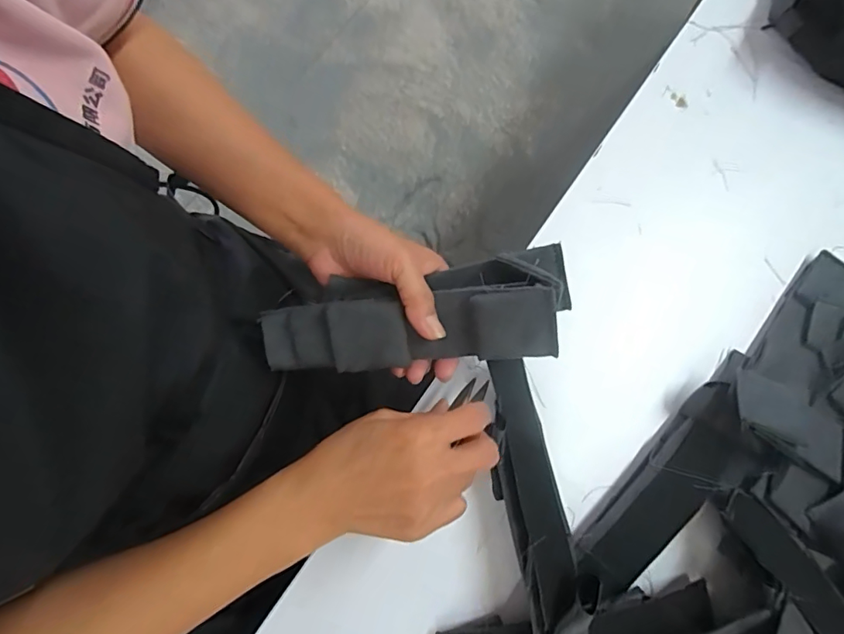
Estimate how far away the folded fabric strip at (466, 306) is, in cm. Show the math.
Opposite edges: (264, 345), (569, 298)
Physical size: about 20.4 cm
Apparent size = sqrt((569 - 264)^2 + (345 - 298)^2) = 309 px
Focal length: about 500 px
Depth = focal length * physical size / apparent size = 500 * 20.4 / 309 = 33.0 cm
